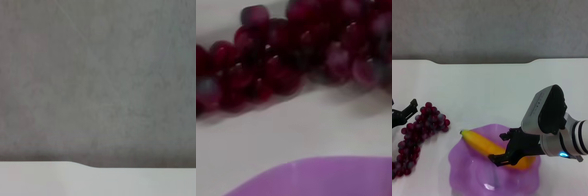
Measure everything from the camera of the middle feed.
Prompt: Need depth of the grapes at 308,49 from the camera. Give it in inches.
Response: 14.6 in

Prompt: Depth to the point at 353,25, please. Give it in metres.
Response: 0.361 m

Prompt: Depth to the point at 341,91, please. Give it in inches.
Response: 15.1 in

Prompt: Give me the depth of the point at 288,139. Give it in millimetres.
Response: 355 mm

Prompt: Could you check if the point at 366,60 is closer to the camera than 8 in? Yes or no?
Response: no

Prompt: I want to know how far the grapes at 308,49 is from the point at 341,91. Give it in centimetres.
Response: 3.7 cm

